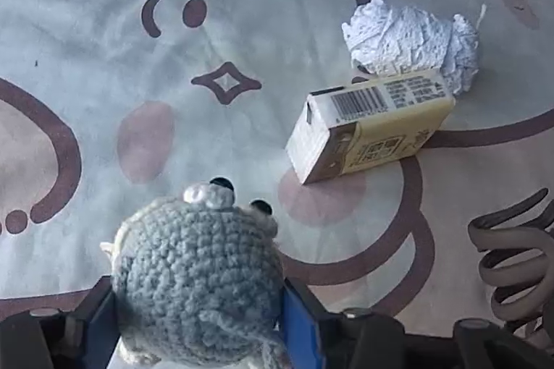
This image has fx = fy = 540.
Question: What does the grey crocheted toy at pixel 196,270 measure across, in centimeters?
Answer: About 4.5 cm

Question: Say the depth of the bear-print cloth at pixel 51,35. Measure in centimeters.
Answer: About 30.7 cm

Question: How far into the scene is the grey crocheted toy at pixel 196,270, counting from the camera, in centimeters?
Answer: About 13.4 cm

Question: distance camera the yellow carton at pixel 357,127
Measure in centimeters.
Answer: About 23.4 cm

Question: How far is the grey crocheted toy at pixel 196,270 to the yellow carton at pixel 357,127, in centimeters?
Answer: About 13.0 cm

